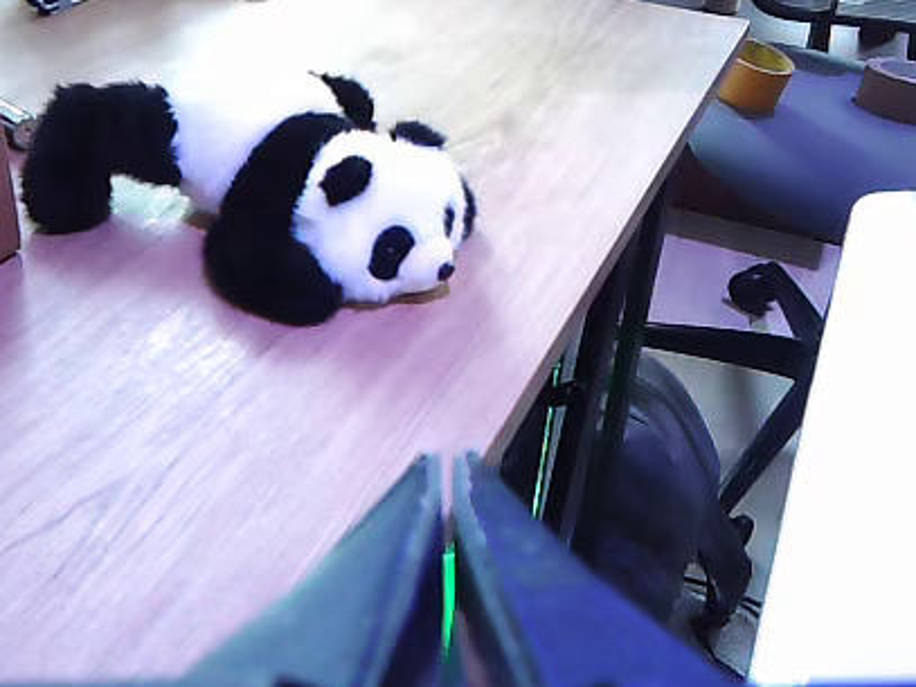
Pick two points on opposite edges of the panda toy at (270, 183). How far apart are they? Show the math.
Actual size ≈ 18.3 cm
Edges: (52, 97), (454, 256)
Size in pixels = √((454 − 52)² + (256 − 97)²) = 432 px
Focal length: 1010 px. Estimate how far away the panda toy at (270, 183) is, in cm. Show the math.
Depth = focal length × actual size ÷ size in pixels = 1010 × 18.3 ÷ 432 = 42.8 cm
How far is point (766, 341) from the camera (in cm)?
136.6
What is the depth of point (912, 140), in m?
1.126
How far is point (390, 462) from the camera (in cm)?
33.2
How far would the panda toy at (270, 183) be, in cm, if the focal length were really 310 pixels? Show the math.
Depth = focal length × actual size ÷ size in pixels = 310 × 18.3 ÷ 432 = 13.1 cm
